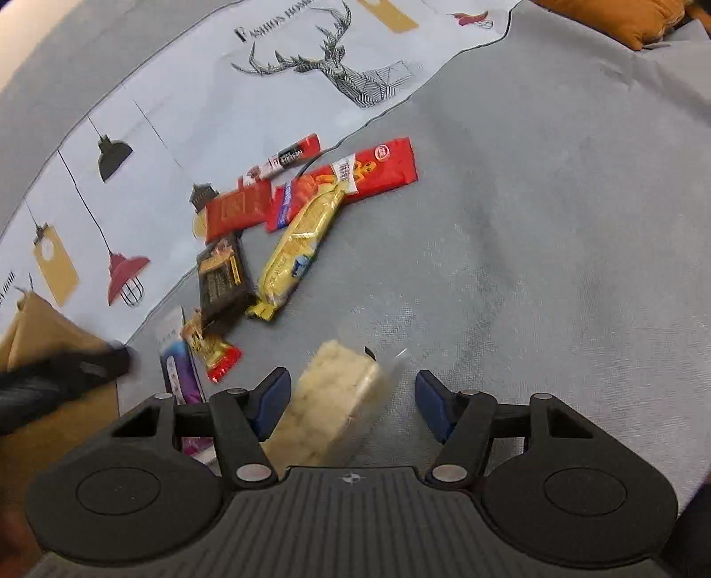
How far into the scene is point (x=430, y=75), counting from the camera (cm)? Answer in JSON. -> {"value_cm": 31.6}
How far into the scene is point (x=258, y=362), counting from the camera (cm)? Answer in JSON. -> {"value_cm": 20.6}
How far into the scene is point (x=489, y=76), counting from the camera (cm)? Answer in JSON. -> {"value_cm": 27.1}
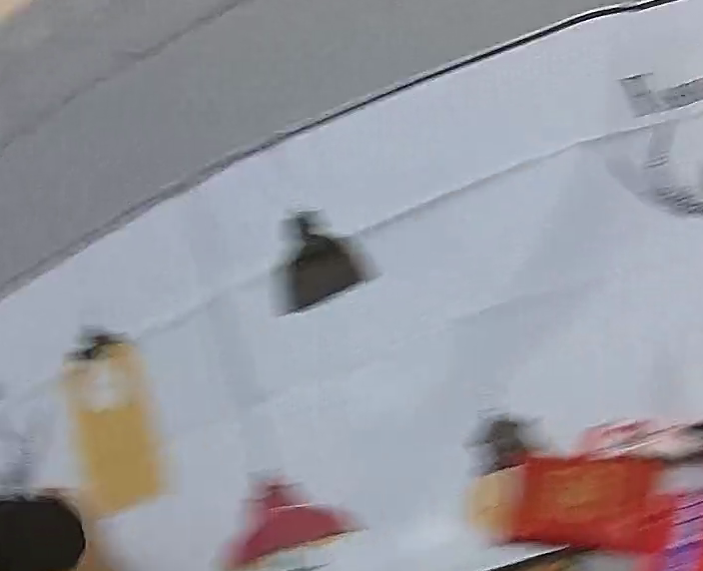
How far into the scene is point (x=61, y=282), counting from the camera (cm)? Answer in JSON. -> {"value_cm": 51.0}
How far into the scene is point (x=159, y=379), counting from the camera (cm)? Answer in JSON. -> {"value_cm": 46.3}
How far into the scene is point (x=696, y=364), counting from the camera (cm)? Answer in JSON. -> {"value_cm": 36.8}
